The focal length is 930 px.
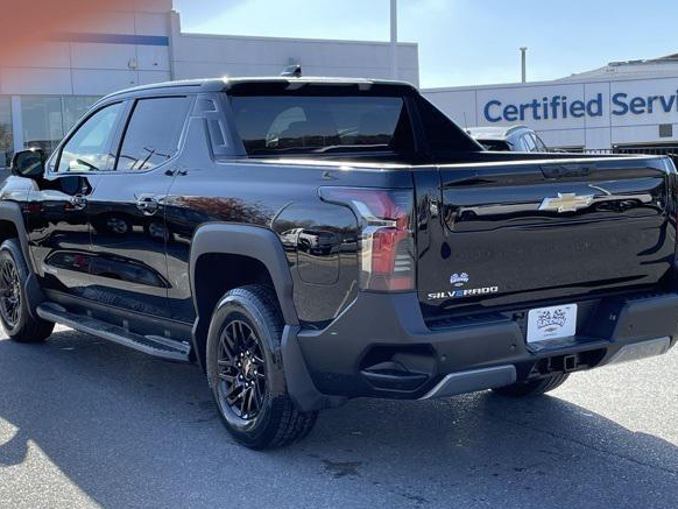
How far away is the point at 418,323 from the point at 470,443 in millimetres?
1219

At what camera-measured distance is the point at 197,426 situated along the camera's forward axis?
5216 mm

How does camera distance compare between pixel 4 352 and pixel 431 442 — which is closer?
pixel 431 442

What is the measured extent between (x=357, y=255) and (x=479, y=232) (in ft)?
1.80

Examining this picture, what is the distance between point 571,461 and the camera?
4532mm

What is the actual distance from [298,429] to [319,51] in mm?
41094

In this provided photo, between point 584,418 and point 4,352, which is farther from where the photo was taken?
point 4,352

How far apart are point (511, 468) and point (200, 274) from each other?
1945 millimetres

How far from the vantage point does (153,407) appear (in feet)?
18.5

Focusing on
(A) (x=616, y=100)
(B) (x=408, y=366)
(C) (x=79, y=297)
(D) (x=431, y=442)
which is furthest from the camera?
(A) (x=616, y=100)

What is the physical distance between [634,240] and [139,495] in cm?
263

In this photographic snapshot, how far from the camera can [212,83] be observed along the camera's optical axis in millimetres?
5452

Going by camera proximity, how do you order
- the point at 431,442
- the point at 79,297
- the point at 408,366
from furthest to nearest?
the point at 79,297 → the point at 431,442 → the point at 408,366

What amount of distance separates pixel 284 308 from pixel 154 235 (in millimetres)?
1370

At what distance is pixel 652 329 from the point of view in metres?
4.56

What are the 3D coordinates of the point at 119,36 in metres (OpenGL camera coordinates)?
(-0.69, 0.69, -2.94)

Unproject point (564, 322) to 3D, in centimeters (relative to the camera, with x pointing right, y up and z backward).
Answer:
(106, -32, -435)

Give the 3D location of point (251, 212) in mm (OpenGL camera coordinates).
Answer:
(-433, 206, -4580)

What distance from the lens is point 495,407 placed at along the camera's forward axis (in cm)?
549

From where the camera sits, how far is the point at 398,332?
3.90 m

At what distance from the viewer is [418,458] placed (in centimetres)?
464

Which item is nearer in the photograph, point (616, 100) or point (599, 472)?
point (599, 472)

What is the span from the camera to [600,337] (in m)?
4.43
